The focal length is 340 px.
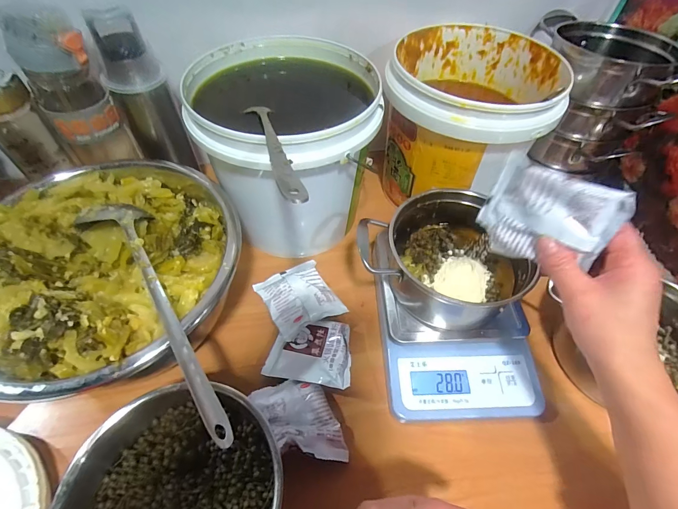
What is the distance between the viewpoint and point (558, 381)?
37.7 centimetres

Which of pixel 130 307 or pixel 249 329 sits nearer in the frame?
pixel 130 307

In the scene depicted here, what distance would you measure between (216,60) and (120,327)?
31.6cm

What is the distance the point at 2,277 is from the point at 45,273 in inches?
1.10

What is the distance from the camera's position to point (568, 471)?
1.093 feet

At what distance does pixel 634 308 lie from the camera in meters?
0.229

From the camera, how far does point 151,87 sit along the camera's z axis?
39.0 centimetres

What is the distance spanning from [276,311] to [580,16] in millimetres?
601

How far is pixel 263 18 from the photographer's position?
516 mm

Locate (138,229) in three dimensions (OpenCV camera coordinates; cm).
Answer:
(-20.0, -2.5, 34.2)

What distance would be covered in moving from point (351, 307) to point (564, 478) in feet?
0.891

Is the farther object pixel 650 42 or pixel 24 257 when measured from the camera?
pixel 650 42

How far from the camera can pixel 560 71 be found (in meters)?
0.413

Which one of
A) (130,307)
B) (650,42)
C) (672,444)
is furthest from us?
(650,42)

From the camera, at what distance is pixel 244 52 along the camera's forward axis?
0.417 meters

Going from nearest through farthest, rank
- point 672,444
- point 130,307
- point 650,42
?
point 672,444, point 130,307, point 650,42

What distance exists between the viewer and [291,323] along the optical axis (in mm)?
395

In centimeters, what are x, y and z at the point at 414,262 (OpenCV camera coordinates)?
(8.4, 0.9, 38.1)

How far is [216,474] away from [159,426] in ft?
0.214

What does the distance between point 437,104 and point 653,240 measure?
38.0 centimetres

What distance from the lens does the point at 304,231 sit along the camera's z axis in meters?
0.419

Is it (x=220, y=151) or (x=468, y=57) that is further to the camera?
(x=468, y=57)

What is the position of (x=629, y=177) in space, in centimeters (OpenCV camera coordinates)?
(42.5, -11.3, 50.0)
